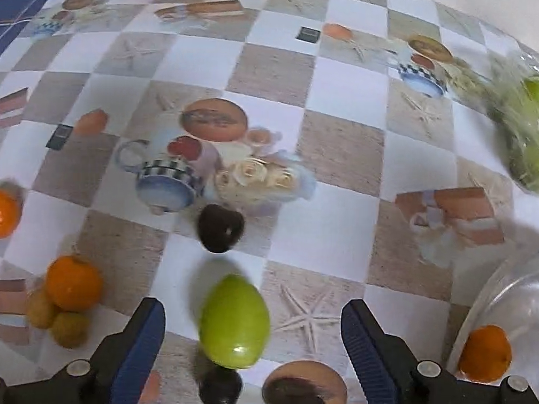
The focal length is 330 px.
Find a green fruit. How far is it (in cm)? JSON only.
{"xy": [233, 323], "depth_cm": 16.2}
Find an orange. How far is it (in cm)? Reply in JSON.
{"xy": [73, 282], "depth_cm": 17.2}
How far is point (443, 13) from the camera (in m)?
0.296
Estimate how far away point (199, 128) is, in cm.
24.0
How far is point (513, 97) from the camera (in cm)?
21.1
